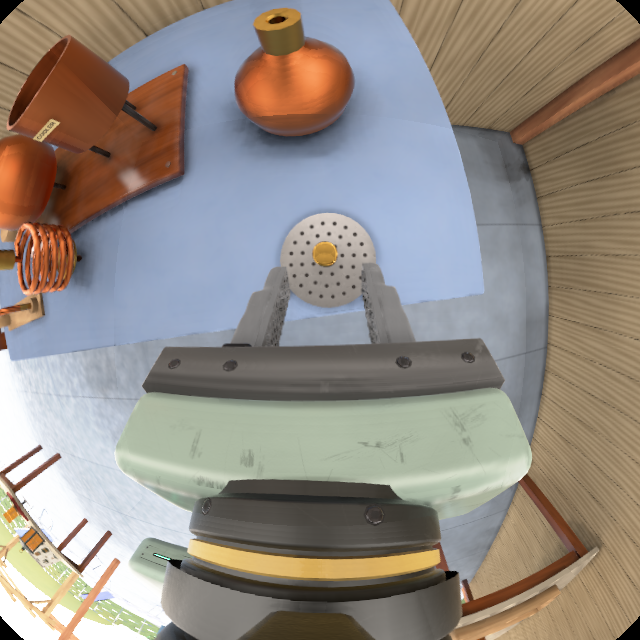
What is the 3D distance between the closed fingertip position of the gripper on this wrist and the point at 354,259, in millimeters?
95

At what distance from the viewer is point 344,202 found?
0.787 ft

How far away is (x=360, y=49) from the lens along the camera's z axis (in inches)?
7.89

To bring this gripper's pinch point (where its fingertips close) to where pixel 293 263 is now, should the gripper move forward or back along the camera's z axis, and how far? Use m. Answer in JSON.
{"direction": "forward", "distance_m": 0.088}

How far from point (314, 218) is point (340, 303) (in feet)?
0.28

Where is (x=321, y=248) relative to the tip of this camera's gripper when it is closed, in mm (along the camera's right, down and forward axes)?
(-2, -24, 15)

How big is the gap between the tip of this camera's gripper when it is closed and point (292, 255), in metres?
0.10

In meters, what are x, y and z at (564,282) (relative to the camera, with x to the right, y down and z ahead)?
(1.078, -0.165, 0.795)

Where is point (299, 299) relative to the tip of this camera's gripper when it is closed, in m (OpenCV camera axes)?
(-0.023, 0.006, 0.097)

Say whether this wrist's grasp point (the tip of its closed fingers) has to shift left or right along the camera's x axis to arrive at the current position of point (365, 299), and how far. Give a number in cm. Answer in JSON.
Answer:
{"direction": "right", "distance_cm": 2.1}

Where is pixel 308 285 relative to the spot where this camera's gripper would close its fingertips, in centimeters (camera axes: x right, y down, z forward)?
(-1.4, -0.7, 9.1)

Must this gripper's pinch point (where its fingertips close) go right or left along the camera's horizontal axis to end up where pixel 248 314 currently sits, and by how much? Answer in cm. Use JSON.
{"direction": "left", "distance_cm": 3.6}

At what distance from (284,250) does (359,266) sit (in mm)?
74

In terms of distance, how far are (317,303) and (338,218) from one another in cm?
8.6

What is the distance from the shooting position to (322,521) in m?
0.03

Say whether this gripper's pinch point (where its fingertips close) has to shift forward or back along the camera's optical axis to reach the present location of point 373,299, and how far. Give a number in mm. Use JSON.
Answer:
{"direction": "back", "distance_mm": 41}

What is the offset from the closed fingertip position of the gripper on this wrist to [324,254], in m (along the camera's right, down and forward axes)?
(0.000, -0.019, 0.016)

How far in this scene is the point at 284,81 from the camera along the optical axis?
0.490 feet

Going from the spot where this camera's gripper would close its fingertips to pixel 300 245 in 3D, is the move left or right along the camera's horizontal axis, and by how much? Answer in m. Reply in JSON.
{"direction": "left", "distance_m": 0.022}

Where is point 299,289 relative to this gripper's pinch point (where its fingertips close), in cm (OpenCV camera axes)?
(-2.3, -0.4, 9.2)
